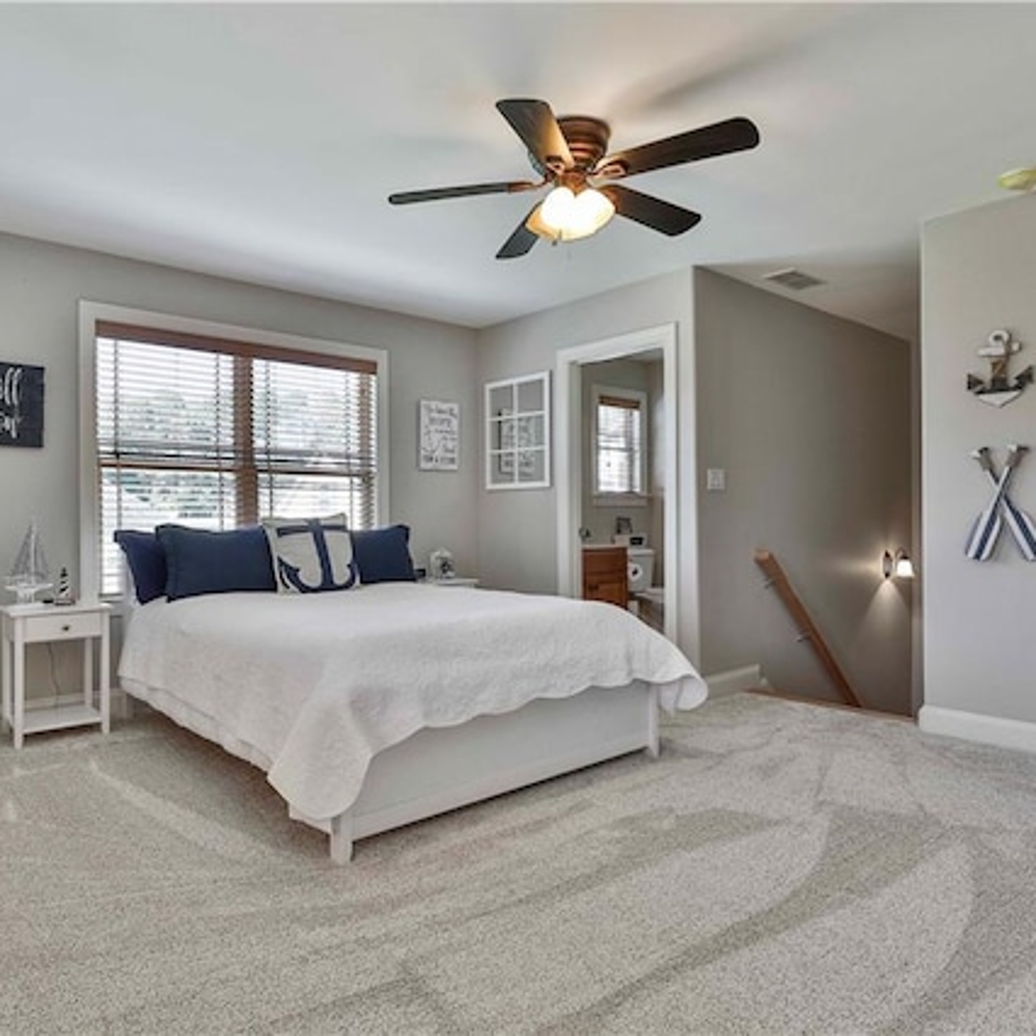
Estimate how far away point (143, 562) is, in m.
3.709
